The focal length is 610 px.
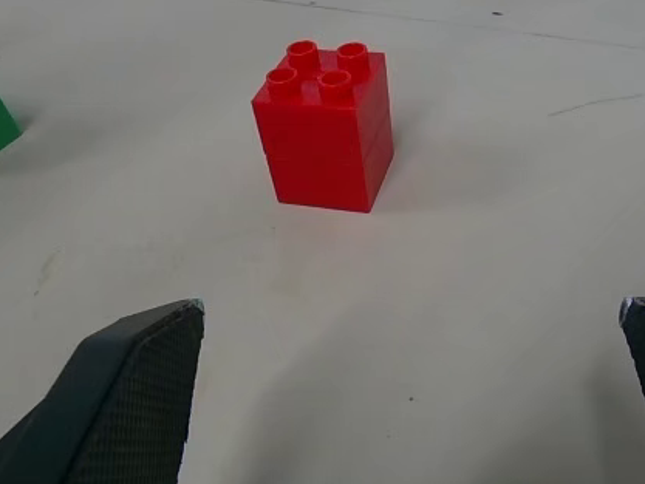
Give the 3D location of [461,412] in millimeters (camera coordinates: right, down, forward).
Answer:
(29, 35, 125)

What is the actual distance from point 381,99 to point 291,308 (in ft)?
0.213

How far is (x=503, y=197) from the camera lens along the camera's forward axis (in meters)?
0.170

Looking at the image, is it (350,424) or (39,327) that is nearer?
(350,424)

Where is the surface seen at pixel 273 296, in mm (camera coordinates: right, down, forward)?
(-13, 14, 160)

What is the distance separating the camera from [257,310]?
157 millimetres

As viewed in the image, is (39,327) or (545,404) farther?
(39,327)

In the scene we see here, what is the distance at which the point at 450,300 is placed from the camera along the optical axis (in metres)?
0.147

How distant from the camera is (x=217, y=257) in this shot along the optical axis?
17.4 cm

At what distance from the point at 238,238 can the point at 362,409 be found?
6.8cm

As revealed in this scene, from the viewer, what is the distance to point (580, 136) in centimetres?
18.3

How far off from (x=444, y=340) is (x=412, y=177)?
0.202 feet

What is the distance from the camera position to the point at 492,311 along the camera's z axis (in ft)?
0.466

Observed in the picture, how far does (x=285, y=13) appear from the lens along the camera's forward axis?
284 millimetres

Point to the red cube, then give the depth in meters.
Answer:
(324, 121), 0.160 meters

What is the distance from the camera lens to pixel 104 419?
6.6 centimetres

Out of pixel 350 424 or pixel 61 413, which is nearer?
pixel 61 413

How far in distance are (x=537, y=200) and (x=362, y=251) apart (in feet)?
0.166
